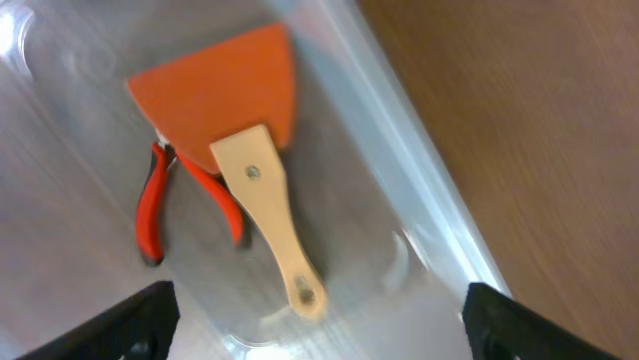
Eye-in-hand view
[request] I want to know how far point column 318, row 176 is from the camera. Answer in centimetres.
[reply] 21.9 cm
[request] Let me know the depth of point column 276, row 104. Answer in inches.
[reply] 7.7 in
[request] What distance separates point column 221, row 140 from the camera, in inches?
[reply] 7.6 in
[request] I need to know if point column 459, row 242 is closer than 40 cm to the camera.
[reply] yep
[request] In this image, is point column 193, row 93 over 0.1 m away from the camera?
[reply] yep
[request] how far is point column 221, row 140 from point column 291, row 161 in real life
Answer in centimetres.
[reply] 4.7 cm
